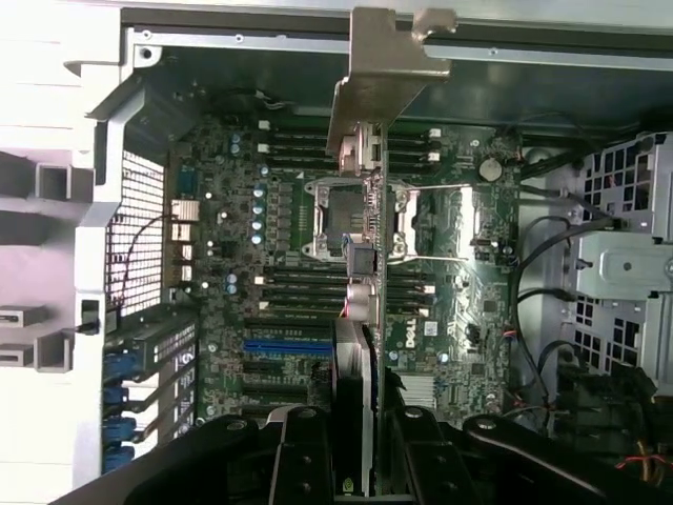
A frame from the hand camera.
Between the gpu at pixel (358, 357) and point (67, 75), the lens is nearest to the gpu at pixel (358, 357).
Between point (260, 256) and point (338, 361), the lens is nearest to point (338, 361).
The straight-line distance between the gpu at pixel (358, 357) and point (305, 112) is 0.280m.
